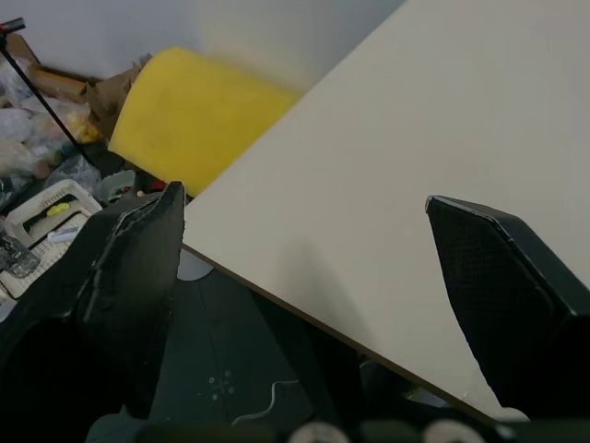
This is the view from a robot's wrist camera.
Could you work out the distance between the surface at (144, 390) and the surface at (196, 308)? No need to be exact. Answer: Around 83 centimeters.
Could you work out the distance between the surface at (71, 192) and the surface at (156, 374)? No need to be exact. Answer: Around 97 centimeters.
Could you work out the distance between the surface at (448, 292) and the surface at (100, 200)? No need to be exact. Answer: Around 96 centimeters.
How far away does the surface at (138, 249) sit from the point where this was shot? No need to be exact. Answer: About 7 centimeters.
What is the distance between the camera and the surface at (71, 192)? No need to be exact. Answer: 89 centimeters, roughly.
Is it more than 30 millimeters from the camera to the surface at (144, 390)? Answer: yes
